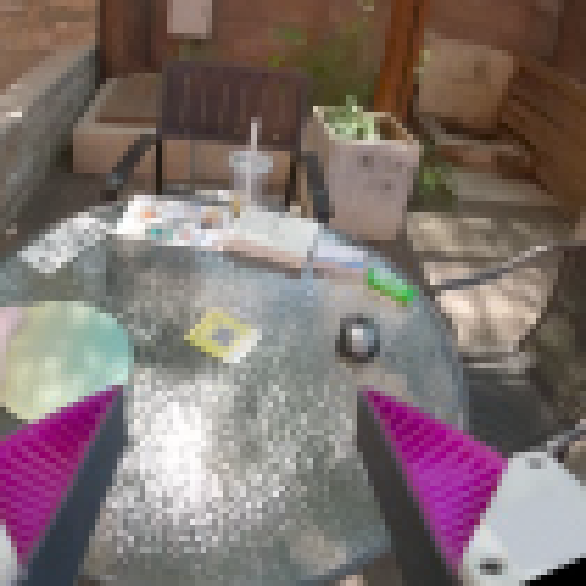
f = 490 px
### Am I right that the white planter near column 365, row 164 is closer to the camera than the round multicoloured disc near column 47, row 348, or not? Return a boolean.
false

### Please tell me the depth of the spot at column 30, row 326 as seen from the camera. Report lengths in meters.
0.656 meters

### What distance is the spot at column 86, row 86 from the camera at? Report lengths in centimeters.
285.2 centimeters

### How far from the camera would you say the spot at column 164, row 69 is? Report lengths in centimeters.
140.5 centimeters

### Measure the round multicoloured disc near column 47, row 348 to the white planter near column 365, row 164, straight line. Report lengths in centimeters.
171.8 centimeters

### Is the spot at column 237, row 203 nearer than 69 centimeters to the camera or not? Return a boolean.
false

